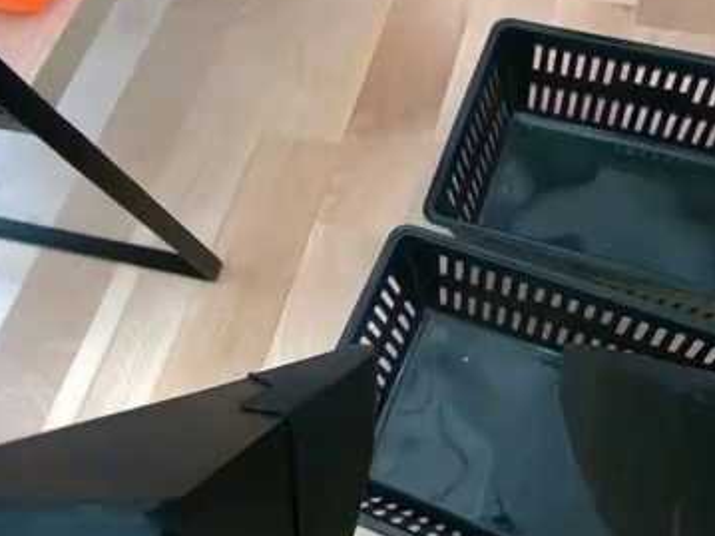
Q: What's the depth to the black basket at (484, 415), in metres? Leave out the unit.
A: 0.288
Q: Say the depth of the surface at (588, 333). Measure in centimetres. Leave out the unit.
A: 27.1
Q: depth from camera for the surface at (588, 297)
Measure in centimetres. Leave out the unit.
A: 25.1
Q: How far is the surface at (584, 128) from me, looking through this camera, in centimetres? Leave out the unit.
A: 33.9
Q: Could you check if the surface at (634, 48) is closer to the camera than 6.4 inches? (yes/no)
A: no
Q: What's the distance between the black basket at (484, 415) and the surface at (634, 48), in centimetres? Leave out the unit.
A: 18.5
